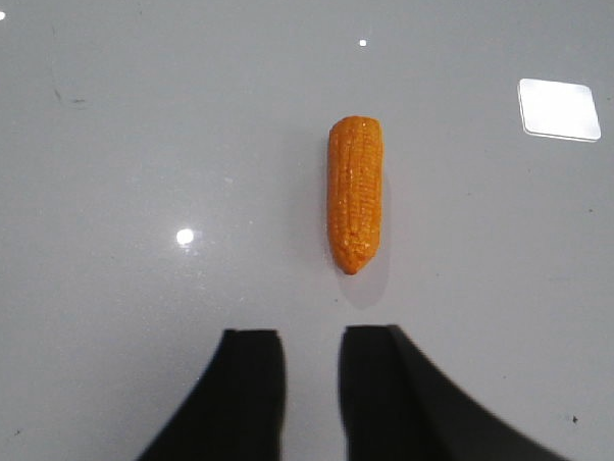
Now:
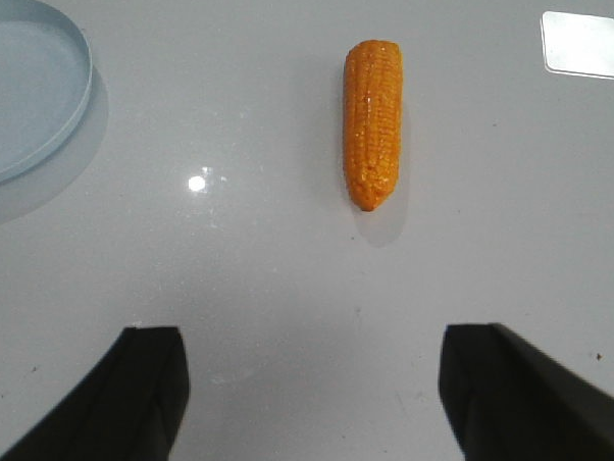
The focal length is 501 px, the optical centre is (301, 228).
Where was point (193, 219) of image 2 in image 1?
[182, 281]
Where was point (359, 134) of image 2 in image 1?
[342, 201]
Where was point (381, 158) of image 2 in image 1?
[363, 225]
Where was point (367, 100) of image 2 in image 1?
[350, 171]
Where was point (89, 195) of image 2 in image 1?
[81, 257]
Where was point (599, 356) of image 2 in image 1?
[575, 419]
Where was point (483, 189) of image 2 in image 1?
[460, 254]
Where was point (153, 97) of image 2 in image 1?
[148, 164]
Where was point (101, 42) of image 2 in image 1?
[100, 112]
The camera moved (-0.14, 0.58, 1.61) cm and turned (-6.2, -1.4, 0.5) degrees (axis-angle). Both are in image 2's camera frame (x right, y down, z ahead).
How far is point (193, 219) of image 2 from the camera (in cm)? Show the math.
Same point in image 1: (182, 281)
Lens distortion: small
Without the rotation = (182, 281) rotated by (6.2, 1.4, -0.5) degrees = (196, 227)
Disparity in y = 227 - 219 = 8 px, too small to triangulate
Depth ≈ 34.9 cm
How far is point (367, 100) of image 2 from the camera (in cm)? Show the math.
Same point in image 1: (350, 171)
Lens distortion: small
Without the rotation = (350, 171) rotated by (6.2, 1.4, -0.5) degrees = (363, 114)
Disparity in y = 114 - 100 = 14 px
Pixels from centre = 114 - 228 = -114 px
Depth = (focal length · move down - pixels from centre · move ahead) / disparity = (501 · 0.58 - (-114) · 1.61) / 14 = (290.58 - (-183.54)) / 14 = 474.12 / 14 = 33.9 cm
